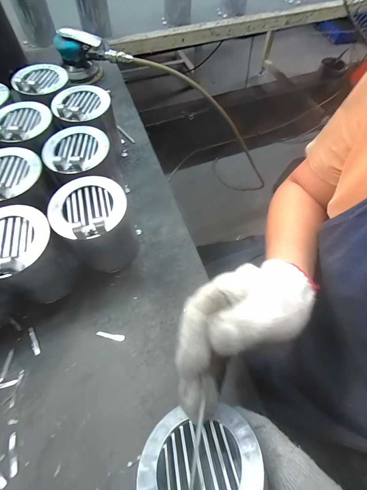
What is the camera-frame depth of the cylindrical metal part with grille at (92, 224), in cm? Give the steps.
Opposite edges: (98, 176), (99, 271)
Real size across the view ≈ 12.9 cm
Apparent size = sqrt((99 - 98)^2 + (271 - 176)^2) = 95 px
Focal length ≈ 240 px
Distance = focal length * real size / apparent size = 240 * 12.9 / 95 = 32.6 cm
